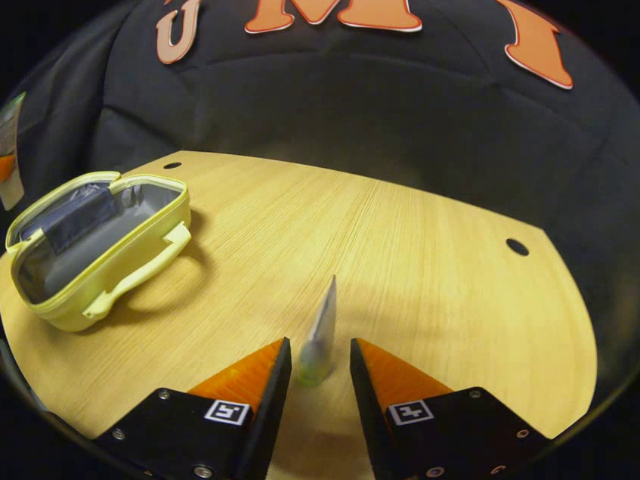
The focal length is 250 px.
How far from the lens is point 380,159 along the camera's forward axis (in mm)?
498

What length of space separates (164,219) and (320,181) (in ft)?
1.128

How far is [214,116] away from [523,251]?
82.2cm

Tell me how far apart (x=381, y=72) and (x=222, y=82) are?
39.9 cm

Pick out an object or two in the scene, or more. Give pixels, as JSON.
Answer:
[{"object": "small tube", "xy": [319, 337]}, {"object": "suitcase", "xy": [88, 254]}]

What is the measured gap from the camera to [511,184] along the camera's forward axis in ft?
1.287

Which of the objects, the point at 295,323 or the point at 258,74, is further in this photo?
the point at 258,74

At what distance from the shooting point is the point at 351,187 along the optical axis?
49.0cm

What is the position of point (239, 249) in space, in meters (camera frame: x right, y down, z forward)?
(-0.105, 0.014, 0.303)

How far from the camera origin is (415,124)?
0.404 meters

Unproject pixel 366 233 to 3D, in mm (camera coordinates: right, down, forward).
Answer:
(69, -10, 353)

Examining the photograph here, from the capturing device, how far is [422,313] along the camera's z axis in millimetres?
232

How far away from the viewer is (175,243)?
0.207m

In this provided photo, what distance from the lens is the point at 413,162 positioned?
47.1 cm

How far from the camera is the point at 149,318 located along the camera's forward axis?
0.194 metres

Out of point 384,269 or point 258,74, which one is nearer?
point 384,269

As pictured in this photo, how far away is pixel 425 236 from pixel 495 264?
0.426 feet

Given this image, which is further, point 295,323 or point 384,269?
point 384,269
